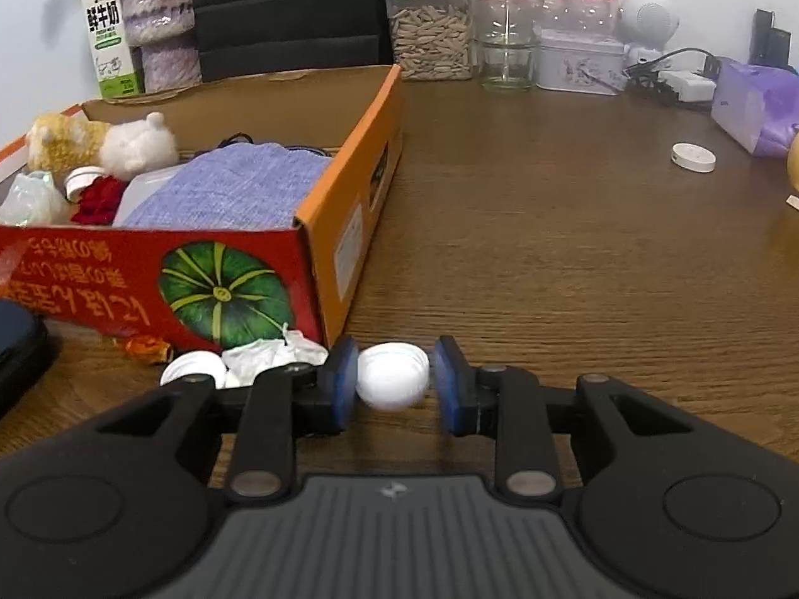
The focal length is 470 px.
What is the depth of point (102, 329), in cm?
20.5
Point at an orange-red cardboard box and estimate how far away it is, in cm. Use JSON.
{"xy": [80, 279], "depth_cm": 18.4}
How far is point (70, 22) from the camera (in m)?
0.68
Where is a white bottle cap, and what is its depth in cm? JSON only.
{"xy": [392, 376], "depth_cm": 12.0}
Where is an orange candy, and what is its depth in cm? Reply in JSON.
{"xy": [150, 348], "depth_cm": 18.8}
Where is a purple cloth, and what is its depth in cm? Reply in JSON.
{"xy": [232, 184], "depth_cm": 24.1}
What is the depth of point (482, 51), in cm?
51.7
